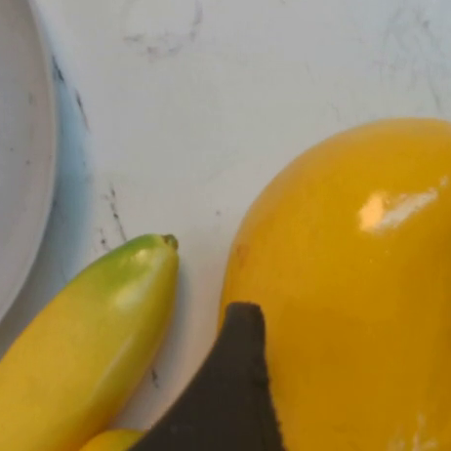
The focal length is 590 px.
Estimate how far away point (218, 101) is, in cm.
16.4
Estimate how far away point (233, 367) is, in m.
0.084
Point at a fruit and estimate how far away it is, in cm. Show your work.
Pixel: (75, 365)
Endpoints: (28, 327), (121, 406)
Apparent size = √((121 − 28)² + (406 − 327)²) = 122 px
Physical size ≈ 3.2 cm
Distance from the camera = focal length × physical size / apparent size = 590 × 3.2 / 122 = 15.5 cm
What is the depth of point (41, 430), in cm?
14.8
